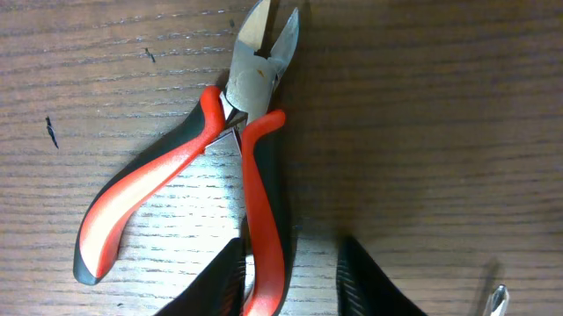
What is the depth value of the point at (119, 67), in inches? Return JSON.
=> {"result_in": 3}
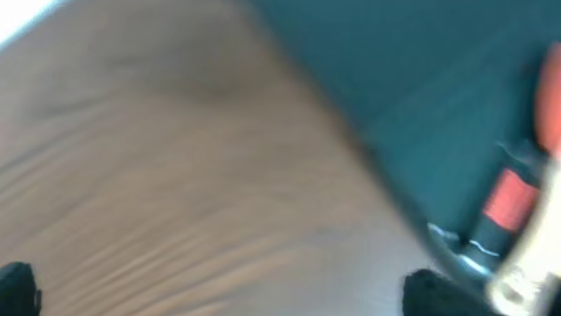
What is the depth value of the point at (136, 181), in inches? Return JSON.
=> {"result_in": 15}
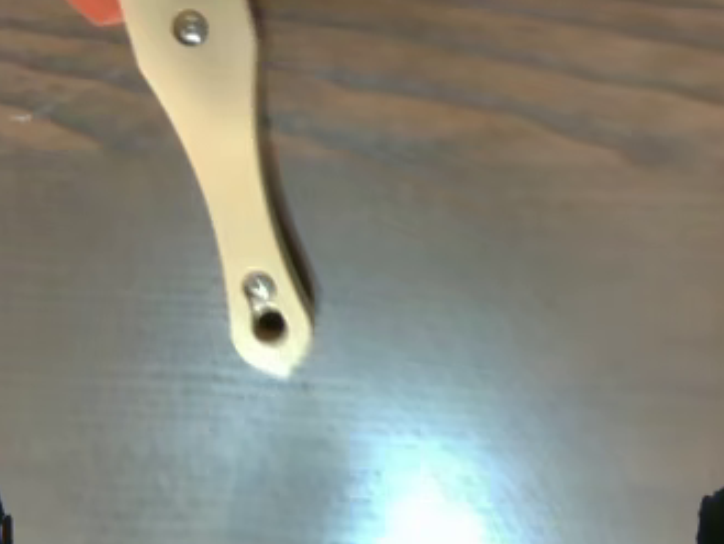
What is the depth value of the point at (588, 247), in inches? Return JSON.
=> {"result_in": 9}
